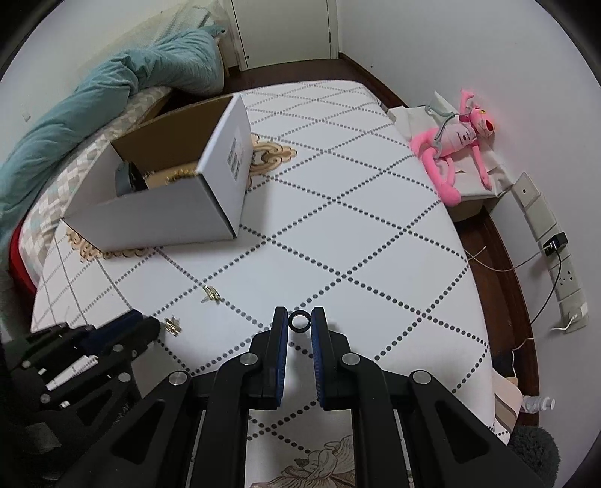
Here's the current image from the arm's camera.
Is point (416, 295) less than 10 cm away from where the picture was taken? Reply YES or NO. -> NO.
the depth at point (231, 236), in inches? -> 6.9 in.
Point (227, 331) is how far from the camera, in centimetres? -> 14.7 cm.
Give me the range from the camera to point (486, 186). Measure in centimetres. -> 48.0 cm.
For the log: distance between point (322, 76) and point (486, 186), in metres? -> 1.467 m.
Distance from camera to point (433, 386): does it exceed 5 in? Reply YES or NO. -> NO.
